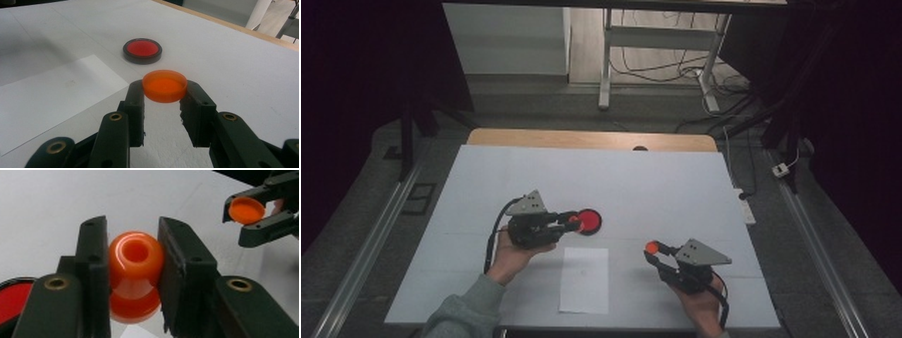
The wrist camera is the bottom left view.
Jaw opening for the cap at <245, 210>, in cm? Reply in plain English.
The real width of the cap at <245, 210> is roughly 2.7 cm.
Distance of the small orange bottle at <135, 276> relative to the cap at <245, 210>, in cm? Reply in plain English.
The cap at <245, 210> and the small orange bottle at <135, 276> are 18.1 cm apart.
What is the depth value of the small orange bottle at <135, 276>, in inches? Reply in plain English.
The camera sees the small orange bottle at <135, 276> at a depth of 3.5 in.
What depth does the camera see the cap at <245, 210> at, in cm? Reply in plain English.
The cap at <245, 210> is at a depth of 23.2 cm.
